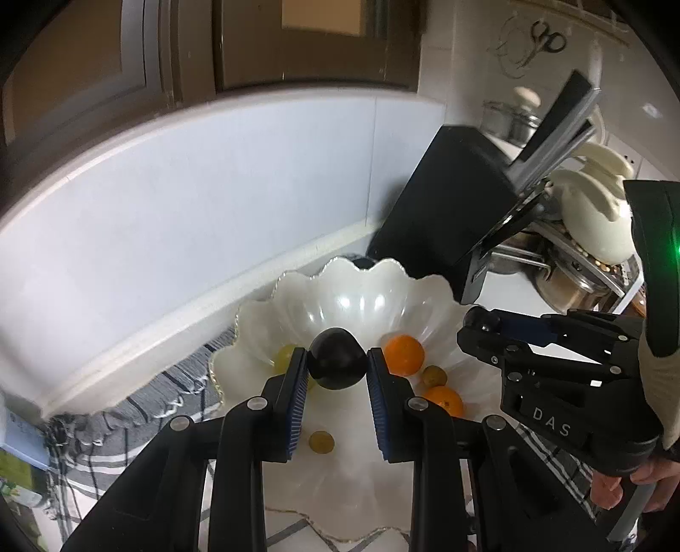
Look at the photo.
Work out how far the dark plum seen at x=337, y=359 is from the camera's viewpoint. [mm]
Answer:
114 mm, roughly.
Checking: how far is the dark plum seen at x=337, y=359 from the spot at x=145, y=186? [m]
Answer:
I'd say 0.206 m.
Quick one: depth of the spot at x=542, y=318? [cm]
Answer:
I'd estimate 13.3 cm.
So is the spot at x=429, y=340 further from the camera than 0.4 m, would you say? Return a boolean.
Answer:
False
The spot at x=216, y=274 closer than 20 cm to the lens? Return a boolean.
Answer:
False
